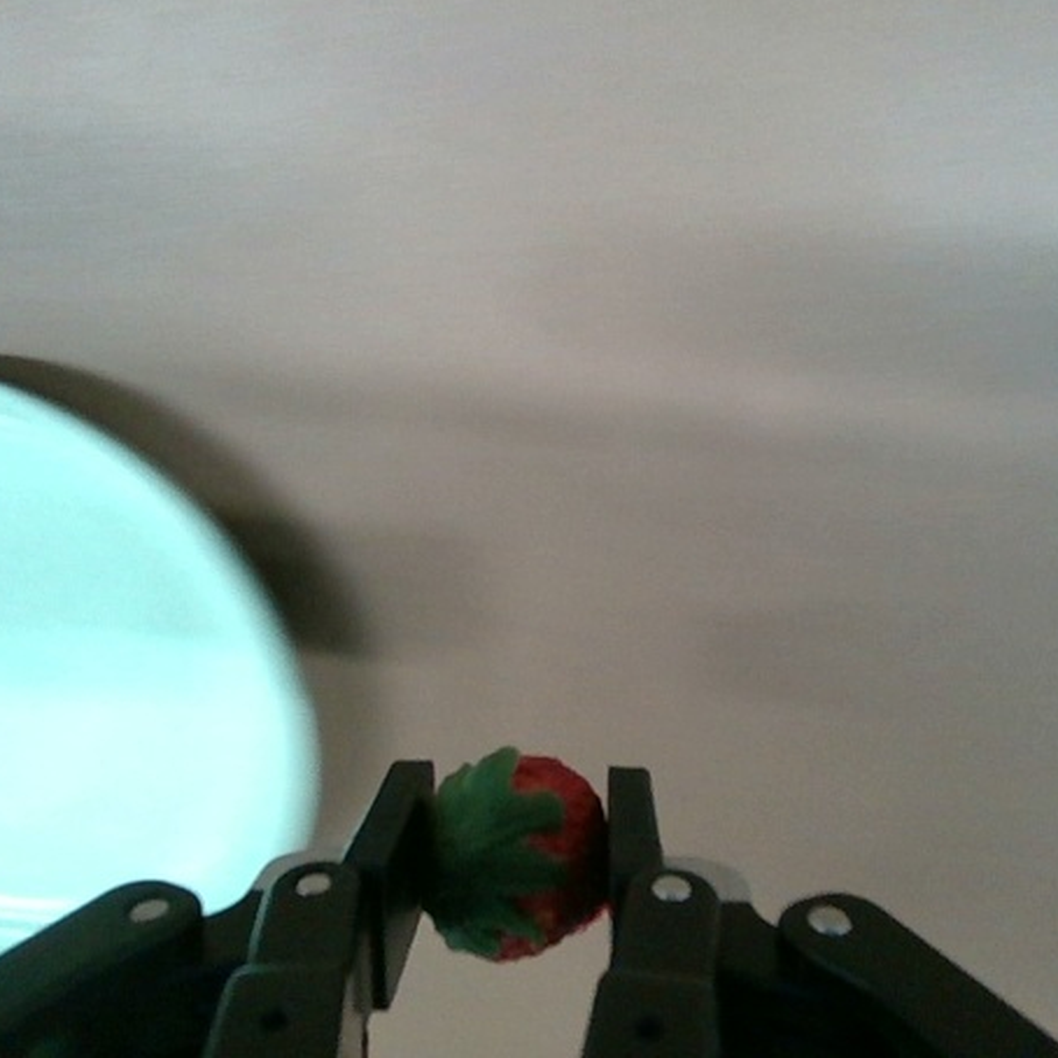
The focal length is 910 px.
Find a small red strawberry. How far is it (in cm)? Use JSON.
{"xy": [516, 856], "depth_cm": 13.7}
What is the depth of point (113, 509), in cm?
23.7
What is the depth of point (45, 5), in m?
0.206
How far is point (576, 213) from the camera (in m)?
0.218
